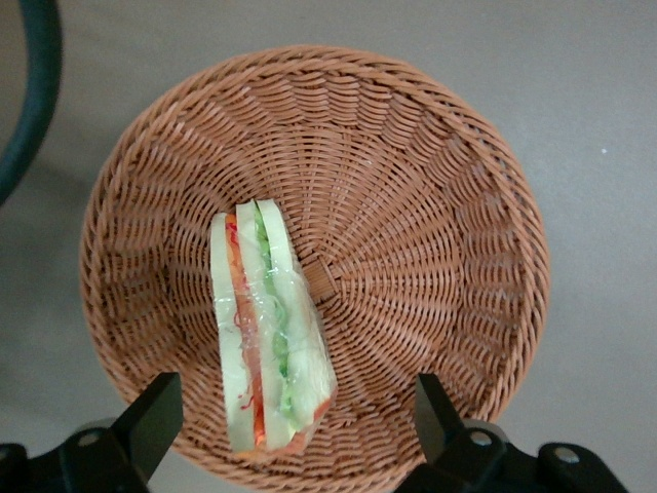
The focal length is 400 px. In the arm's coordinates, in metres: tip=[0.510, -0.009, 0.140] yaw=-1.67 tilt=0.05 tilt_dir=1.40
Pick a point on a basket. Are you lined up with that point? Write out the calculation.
Basket: pixel (431, 205)
Going straight down, the gripper lands at: (315, 324)
Error right in the image ≈ 0.076 m
Error up in the image ≈ 0.064 m
Image right, in the arm's axes = (cos(yaw), sin(yaw)) = (cos(-1.67), sin(-1.67)) = (-0.099, -0.995)
Image up, in the arm's axes = (-sin(yaw), cos(yaw)) = (0.995, -0.099)
Move = error right · image right + error up · image up = 0.076 · (-0.099, -0.995) + 0.064 · (0.995, -0.099) = (0.056, -0.082) m
Goal = tip + move = (0.510, -0.009) + (0.056, -0.082) = (0.566, -0.091) m
Distance to move = √(0.056² + (-0.082)²) = 0.099 m
Lined up (within 0.02 m)? 0.099 ≥ 0.02, so no
